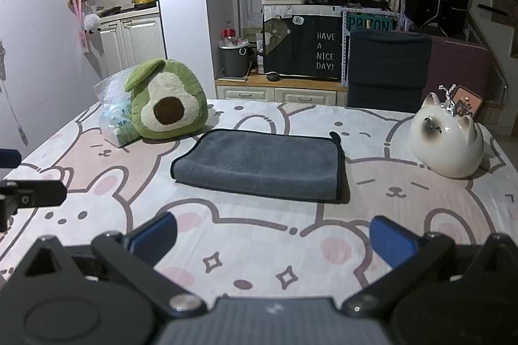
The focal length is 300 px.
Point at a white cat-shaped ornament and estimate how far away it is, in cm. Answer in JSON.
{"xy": [447, 142], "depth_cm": 48.0}
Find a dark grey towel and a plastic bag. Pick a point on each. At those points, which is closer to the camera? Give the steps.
Dark grey towel: pixel (246, 162), depth ≈ 55.6 cm
Plastic bag: pixel (114, 122), depth ≈ 61.6 cm
Compare the depths: 55.6 < 61.6
Closer to the camera: dark grey towel
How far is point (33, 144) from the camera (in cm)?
89.0
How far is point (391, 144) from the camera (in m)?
0.608
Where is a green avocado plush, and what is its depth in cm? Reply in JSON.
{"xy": [168, 96], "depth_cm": 62.8}
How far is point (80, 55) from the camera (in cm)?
108.2
